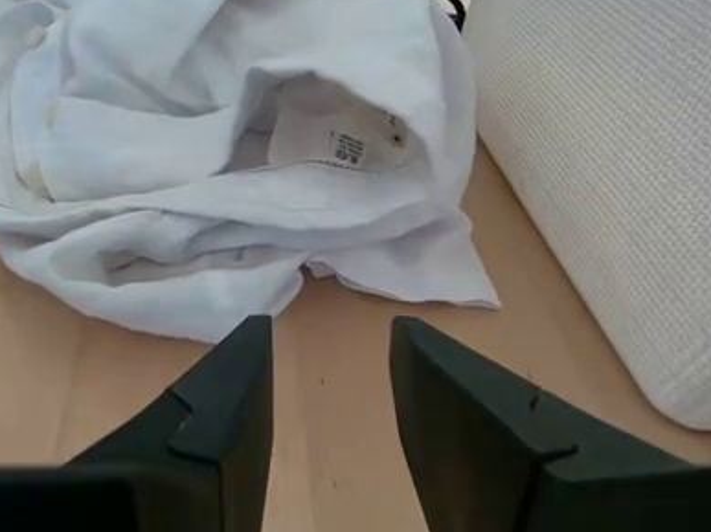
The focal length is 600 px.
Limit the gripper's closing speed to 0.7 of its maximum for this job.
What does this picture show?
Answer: Two black gripper jaws point toward a crumpled piece of white cloth on a tan surface, with a textured whitish item to the right.
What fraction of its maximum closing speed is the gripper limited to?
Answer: 0.7 of its maximum
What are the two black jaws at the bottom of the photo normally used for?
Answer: They are used to grip and pick up objects.
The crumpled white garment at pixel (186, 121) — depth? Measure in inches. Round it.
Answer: 11 in
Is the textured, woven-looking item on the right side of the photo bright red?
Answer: No, it is white or off-white.
